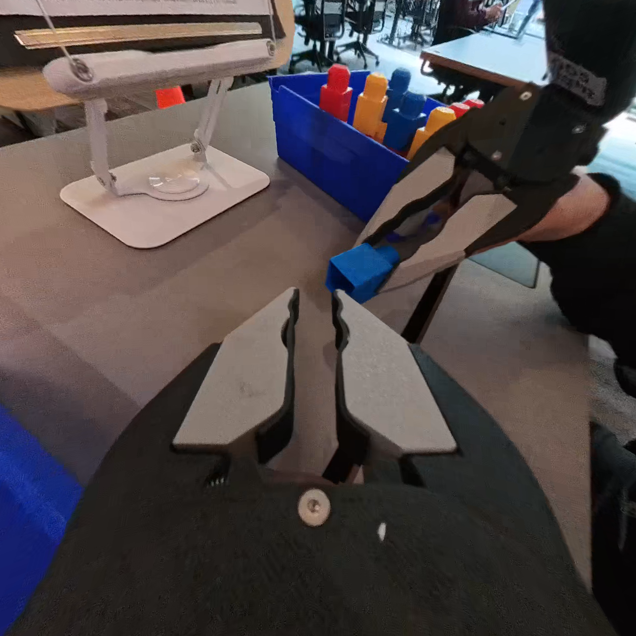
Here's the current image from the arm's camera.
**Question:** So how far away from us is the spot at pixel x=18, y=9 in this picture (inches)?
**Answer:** 6.4in or so.

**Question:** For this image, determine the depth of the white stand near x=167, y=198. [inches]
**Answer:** About 13.5in from the camera.

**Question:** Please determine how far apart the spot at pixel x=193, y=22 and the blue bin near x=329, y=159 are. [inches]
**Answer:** Around 7.4in, point to point.

